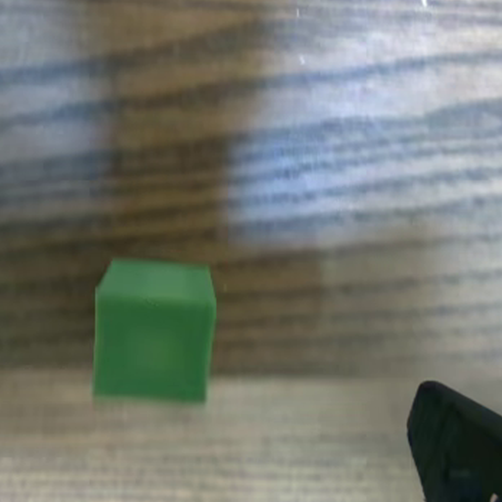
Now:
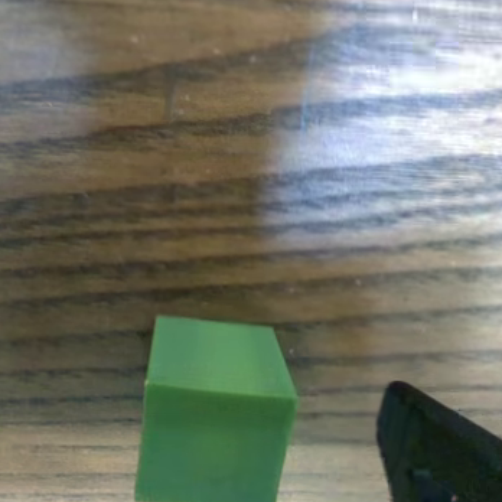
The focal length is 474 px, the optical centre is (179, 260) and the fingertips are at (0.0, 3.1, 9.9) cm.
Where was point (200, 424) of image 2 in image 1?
[141, 327]
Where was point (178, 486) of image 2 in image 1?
[127, 381]
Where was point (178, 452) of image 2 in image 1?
[125, 351]
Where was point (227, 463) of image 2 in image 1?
[164, 360]
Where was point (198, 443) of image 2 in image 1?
[140, 343]
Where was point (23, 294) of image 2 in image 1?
[2, 247]
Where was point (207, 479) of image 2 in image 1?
[149, 374]
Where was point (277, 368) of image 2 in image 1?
[205, 289]
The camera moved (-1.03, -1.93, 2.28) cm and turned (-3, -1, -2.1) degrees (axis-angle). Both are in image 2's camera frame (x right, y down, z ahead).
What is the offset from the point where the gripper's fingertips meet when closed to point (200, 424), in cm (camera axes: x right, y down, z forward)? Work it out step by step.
In image 1: (141, 327)
Lens distortion: small
Without the rotation = (141, 327) rotated by (3, 1, 2.1) degrees = (148, 301)
Shift in y = 301 - 424 = -123 px
Pixels from centre = 301 - 260 = 41 px
Depth = (focal length * move down - pixels from centre * move ahead) / shift = (474 * (-1.93) - 41 * 2.28) / (-123) = (-914.82 - 93.48) / (-123) = -1008.3 / (-123) = 8.2 cm
Right of the camera = (x - centre x) * depth / focal length = (200 - 179) * 8.2 / 474 = 0.4 cm
Down from the camera = (y - centre y) * depth / focal length = (424 - 260) * 8.2 / 474 = 2.8 cm
From the fingertips = (right, down, depth) - fingertips = (0.4, 2.8, 8.2) - (0.0, 3.1, 9.9) = (0.4, -0.3, -1.7) cm
If I closed now, would that point be between the fingertips? yes
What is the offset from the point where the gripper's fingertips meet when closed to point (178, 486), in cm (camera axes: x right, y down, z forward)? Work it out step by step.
In image 1: (127, 381)
Lens distortion: small
Without the rotation = (127, 381) rotated by (3, 1, 2.1) degrees = (132, 353)
Shift in y = 353 - 486 = -133 px
Pixels from centre = 353 - 260 = 93 px
Depth = (focal length * move down - pixels from centre * move ahead) / shift = (474 * (-1.93) - 93 * 2.28) / (-133) = (-914.82 - 212.04) / (-133) = -1126.86 / (-133) = 8.5 cm
Right of the camera = (x - centre x) * depth / focal length = (178 - 179) * 8.5 / 474 = 0.0 cm
Down from the camera = (y - centre y) * depth / focal length = (486 - 260) * 8.5 / 474 = 4.1 cm
From the fingertips = (right, down, depth) - fingertips = (0.0, 4.1, 8.5) - (0.0, 3.1, 9.9) = (0.0, 1.0, -1.4) cm
If I closed now, would that point be between the fingertips? yes
